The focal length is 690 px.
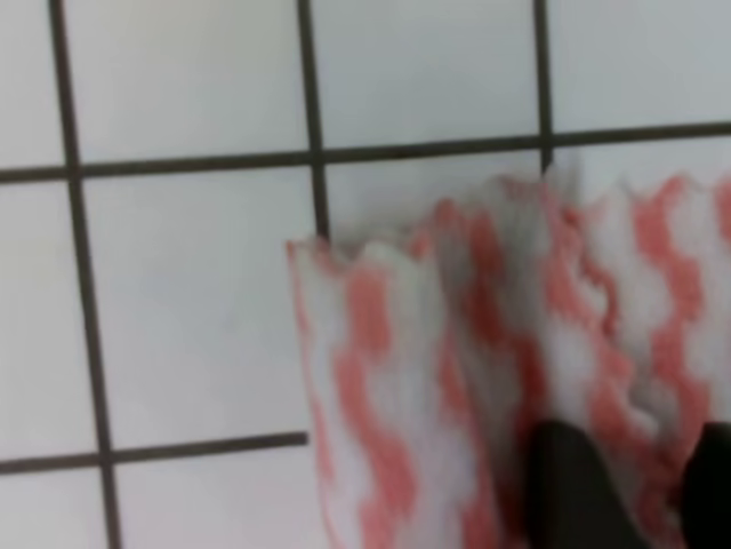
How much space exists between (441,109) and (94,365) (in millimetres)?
79

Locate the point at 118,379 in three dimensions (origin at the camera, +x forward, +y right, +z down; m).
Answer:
(0.129, -0.043, 0.016)

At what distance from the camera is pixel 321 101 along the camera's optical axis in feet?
0.410

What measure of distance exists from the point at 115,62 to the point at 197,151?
2.0cm

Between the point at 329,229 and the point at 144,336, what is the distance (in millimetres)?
39

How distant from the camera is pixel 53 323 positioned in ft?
0.412

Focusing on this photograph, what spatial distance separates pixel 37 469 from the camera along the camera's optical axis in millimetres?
128

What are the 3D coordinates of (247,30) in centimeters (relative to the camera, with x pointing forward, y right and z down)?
(12.2, -1.8, -4.6)

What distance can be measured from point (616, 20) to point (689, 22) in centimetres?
1.4

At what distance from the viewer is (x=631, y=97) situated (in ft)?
0.430

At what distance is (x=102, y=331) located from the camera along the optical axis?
0.128 m

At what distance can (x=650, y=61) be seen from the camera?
0.423 feet

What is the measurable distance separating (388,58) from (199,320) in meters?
0.058

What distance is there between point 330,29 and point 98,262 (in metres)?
0.059

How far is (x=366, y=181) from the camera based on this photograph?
12.9cm

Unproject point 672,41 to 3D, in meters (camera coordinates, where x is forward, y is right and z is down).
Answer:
(0.128, 0.058, -0.046)

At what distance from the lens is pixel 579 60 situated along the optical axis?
12.8 centimetres

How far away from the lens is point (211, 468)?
0.132m
